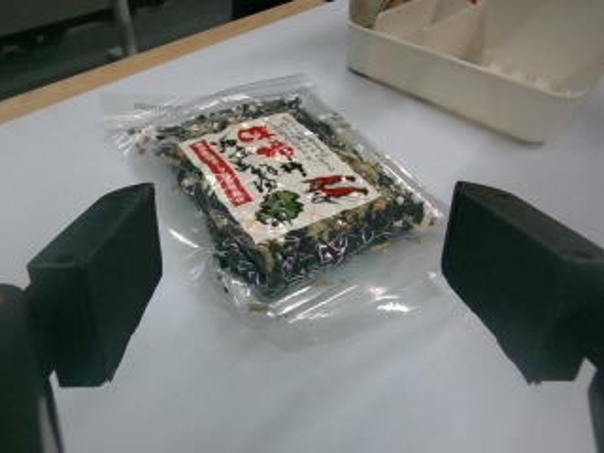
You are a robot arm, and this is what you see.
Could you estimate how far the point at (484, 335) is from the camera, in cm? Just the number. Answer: 23.0
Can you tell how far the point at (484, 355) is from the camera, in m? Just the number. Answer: 0.221
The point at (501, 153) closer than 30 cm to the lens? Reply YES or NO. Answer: NO
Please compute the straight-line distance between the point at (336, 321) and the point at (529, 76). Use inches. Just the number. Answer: 14.6
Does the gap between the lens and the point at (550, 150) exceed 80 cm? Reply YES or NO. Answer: NO
